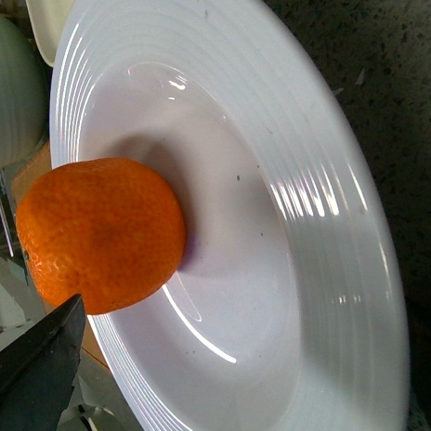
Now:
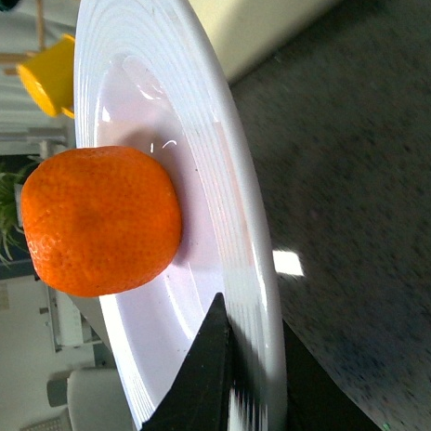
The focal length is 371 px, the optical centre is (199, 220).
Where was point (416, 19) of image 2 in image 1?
out of view
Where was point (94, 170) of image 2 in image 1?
moved
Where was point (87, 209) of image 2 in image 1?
moved
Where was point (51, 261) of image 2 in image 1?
moved
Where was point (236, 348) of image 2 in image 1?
on the gripper
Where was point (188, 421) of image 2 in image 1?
on the gripper
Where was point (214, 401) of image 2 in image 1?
on the gripper
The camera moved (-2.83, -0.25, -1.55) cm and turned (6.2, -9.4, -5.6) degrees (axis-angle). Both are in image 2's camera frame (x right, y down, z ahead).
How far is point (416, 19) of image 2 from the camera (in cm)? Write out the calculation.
Match in image 1: out of view, so can't triangulate
Depth ≈ 12.2 cm
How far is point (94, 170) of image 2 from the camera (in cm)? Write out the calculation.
Match in image 1: it moved, so can't triangulate
Depth ≈ 14.4 cm
